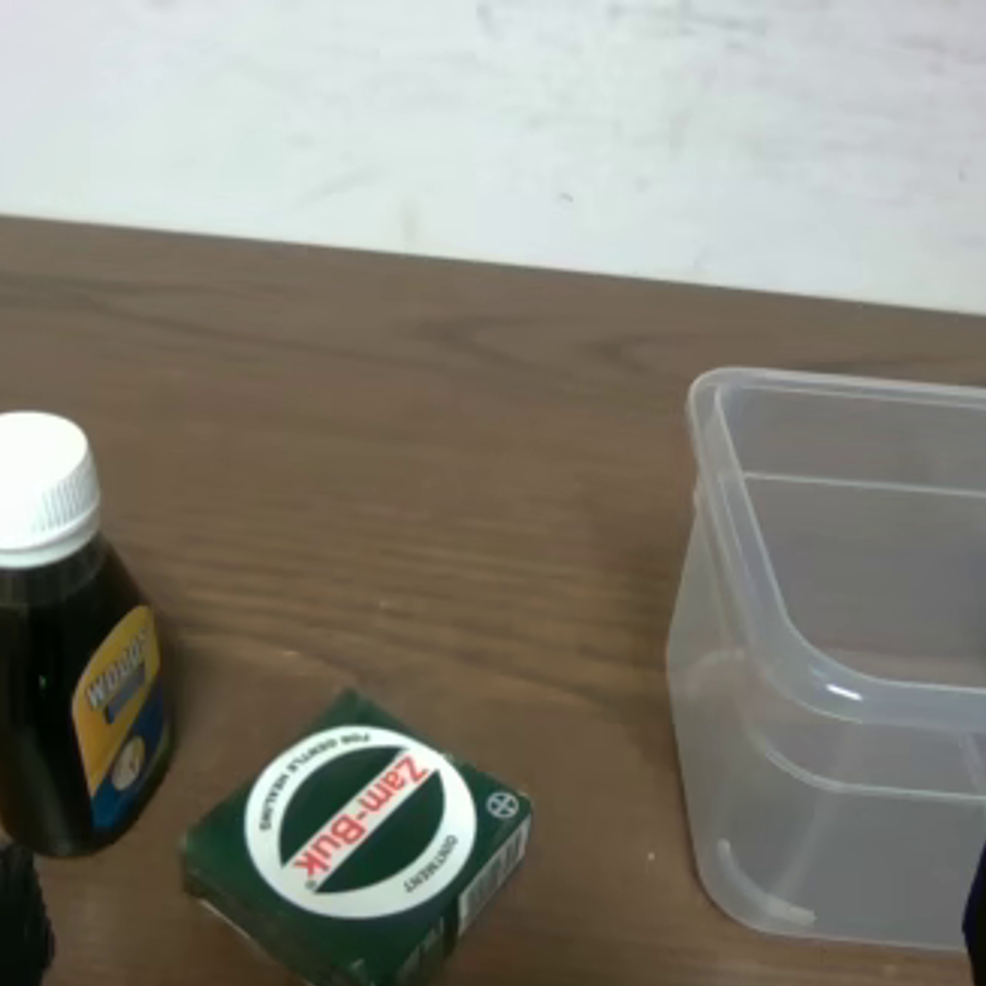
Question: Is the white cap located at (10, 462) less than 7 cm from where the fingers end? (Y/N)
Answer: N.

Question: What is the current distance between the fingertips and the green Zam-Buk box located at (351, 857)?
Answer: Looks like 14.4 cm.

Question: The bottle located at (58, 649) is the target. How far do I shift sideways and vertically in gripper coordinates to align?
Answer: Aligning the claw with the bottle located at (58, 649) in the end effector's frame takes 9.3 cm to the left and 4.3 cm down.

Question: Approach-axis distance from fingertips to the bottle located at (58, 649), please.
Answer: 11.2 cm more.

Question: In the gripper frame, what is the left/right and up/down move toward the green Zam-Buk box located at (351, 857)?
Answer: To line the gripper up with the green Zam-Buk box located at (351, 857) in its own frame, it should move 3.1 cm to the left and 9.6 cm down.

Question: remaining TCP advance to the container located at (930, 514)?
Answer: Roughly 21.2 cm.

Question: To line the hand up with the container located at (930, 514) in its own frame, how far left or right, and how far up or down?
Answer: The sideways and vertical offset from the gripper's axis to the container located at (930, 514) is 14.2 cm to the right and 5.5 cm down.

